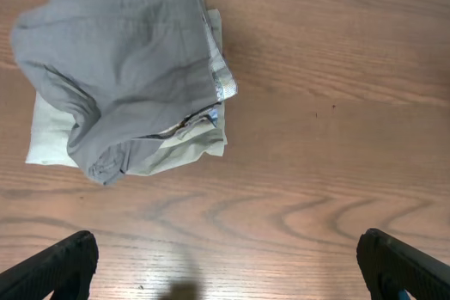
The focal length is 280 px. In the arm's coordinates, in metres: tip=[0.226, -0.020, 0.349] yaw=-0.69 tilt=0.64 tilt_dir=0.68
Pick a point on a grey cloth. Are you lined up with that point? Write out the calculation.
Grey cloth: at (111, 52)
Where the gripper would land if it went straight down: (194, 204)
Gap right in the image ≈ -0.127 m
Gap up in the image ≈ 0.215 m
Image right, in the arm's axes = (cos(yaw), sin(yaw)) = (cos(-0.69), sin(-0.69)) = (0.771, -0.637)
Image up, in the arm's axes = (-sin(yaw), cos(yaw)) = (0.637, 0.771)
Move = gap right × image right + gap up × image up = -0.127 × (0.771, -0.637) + 0.215 × (0.637, 0.771) = (0.039, 0.247) m
New position = tip + move = (0.226, -0.020) + (0.039, 0.247) = (0.265, 0.227) m
Length of the move = √(0.039² + 0.247²) = 0.250 m
Lined up (within 0.02 m)? 0.250 ≥ 0.02, so no
